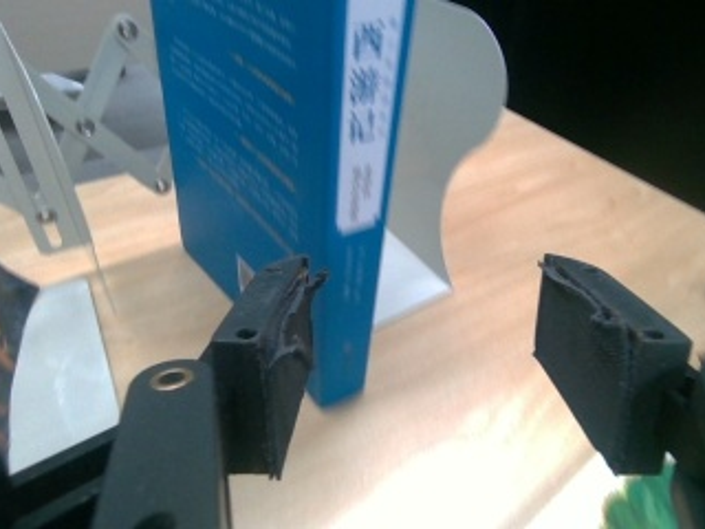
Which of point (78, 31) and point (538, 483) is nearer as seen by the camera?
point (538, 483)

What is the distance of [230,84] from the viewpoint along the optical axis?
0.692 feet

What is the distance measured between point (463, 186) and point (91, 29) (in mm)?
1238

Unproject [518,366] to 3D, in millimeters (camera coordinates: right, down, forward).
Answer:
(103, 63, 289)

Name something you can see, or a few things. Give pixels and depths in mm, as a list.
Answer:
- thin metal bookend (448, 133): 289 mm

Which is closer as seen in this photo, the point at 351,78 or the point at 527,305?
the point at 351,78

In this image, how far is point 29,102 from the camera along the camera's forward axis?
250 millimetres

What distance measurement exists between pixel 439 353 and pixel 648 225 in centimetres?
26.0

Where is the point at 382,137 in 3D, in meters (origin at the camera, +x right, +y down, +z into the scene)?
(0.011, -0.044, 0.166)

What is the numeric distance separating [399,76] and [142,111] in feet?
6.27

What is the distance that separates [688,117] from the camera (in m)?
0.83

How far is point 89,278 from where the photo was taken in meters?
0.32

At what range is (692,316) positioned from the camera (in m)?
0.33

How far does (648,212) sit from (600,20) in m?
0.80

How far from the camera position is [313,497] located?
0.742 ft

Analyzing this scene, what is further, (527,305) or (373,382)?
(527,305)

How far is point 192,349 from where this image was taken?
286mm

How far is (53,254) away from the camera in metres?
0.30
